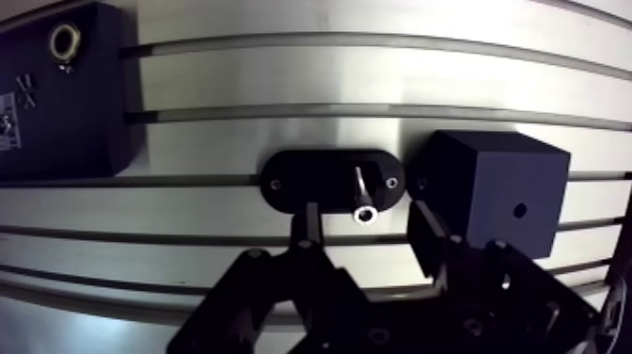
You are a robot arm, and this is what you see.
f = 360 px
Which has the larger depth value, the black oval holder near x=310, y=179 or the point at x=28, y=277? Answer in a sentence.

The point at x=28, y=277 is the more distant one.

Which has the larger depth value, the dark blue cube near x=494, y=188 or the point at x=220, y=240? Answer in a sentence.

I think the point at x=220, y=240.

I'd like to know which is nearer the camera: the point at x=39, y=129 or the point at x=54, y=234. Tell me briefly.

the point at x=39, y=129

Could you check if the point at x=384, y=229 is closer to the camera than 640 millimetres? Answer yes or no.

Yes

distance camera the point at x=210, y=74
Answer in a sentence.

That's 240 millimetres.

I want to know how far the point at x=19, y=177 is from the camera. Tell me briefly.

250 millimetres or so.

